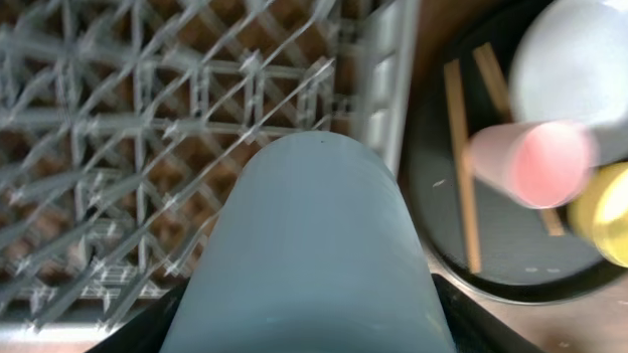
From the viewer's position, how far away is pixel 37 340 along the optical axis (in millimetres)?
330

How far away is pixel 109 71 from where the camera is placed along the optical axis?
0.953ft

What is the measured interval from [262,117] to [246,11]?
0.10 meters

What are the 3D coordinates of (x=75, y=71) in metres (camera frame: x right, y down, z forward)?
(-0.209, -0.092, 0.286)

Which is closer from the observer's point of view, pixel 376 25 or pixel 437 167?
pixel 376 25

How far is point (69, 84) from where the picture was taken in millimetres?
288

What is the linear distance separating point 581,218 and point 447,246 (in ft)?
0.50

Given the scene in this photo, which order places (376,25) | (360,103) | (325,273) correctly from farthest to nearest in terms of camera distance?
(360,103)
(376,25)
(325,273)

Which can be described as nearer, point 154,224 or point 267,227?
point 267,227

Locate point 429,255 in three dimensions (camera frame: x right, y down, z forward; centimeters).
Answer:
(13.3, 9.2, 37.4)

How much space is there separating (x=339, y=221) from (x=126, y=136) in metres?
0.29

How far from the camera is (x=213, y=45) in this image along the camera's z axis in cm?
29.7

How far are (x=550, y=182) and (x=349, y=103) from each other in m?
0.19

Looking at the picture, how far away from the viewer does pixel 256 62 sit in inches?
11.95

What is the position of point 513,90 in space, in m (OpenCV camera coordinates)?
(0.211, -0.091, 0.341)

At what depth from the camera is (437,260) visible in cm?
37.7

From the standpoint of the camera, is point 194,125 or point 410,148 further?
point 410,148

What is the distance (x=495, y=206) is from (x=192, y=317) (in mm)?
385

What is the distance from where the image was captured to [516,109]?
346 millimetres

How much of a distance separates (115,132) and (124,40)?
8.2 centimetres

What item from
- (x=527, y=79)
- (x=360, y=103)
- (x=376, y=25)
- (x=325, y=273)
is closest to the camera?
(x=325, y=273)

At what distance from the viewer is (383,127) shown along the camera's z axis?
9.75 inches

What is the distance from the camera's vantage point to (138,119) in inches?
11.77
